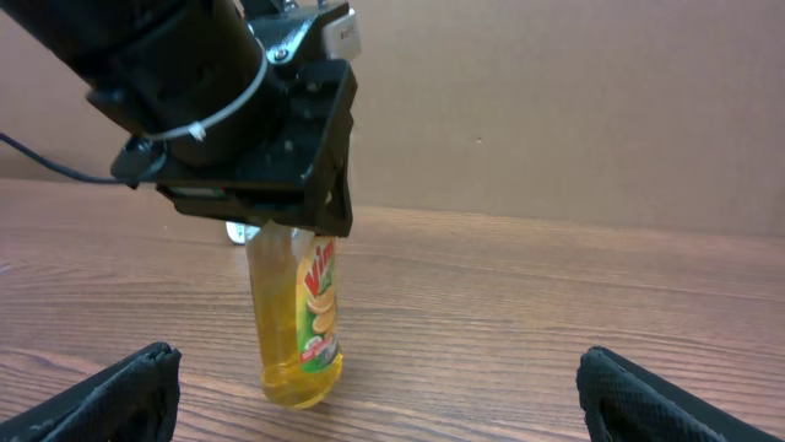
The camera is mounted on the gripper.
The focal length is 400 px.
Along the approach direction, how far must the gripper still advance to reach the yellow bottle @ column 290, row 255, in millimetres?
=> 115 mm
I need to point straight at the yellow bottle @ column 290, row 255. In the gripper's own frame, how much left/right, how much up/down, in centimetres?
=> left by 5.4 cm; down by 3.6 cm
